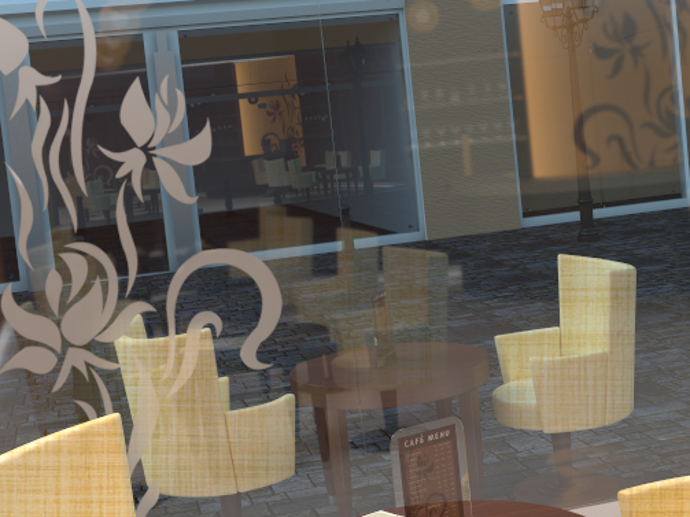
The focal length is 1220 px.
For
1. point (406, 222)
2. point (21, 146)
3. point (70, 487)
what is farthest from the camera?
point (406, 222)

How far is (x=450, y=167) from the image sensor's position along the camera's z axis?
15.4 feet

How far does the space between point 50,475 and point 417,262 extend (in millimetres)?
1871

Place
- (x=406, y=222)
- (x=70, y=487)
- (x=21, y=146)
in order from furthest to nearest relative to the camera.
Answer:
(x=406, y=222), (x=21, y=146), (x=70, y=487)

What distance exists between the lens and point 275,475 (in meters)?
4.66

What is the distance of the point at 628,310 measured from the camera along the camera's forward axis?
4909 mm

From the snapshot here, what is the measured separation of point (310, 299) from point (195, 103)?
0.85 m

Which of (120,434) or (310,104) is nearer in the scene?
(120,434)

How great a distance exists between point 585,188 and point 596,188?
0.16ft

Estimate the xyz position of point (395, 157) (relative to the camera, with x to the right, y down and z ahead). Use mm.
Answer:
(195, -390, 4648)

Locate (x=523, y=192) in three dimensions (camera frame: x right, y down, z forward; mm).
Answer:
(704, -260, 4769)

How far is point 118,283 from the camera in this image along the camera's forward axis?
14.7 feet

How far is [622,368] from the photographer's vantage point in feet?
16.2

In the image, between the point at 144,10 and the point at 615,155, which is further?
the point at 615,155

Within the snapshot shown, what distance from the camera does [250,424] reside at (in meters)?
4.62

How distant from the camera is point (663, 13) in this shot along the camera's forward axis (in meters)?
4.83

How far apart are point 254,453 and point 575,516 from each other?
5.79 feet

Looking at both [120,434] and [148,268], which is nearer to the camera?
[120,434]

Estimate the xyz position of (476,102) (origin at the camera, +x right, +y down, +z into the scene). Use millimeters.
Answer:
(513, -609, 4699)

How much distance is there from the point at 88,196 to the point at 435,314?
4.55 feet

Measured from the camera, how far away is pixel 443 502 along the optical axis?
2.94 m

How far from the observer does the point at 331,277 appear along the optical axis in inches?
183

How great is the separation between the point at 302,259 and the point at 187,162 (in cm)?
56
